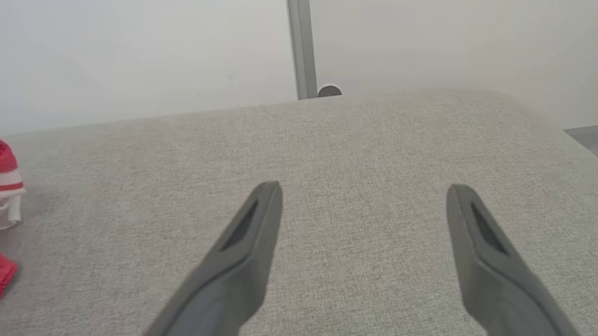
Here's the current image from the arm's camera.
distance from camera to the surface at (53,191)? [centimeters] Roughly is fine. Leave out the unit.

33

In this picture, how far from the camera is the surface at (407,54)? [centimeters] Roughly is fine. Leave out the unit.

73

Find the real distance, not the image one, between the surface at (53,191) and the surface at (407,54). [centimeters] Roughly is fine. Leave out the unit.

59

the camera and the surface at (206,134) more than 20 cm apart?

Yes.

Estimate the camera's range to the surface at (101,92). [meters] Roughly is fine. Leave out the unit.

0.66

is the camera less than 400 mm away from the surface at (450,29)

No.

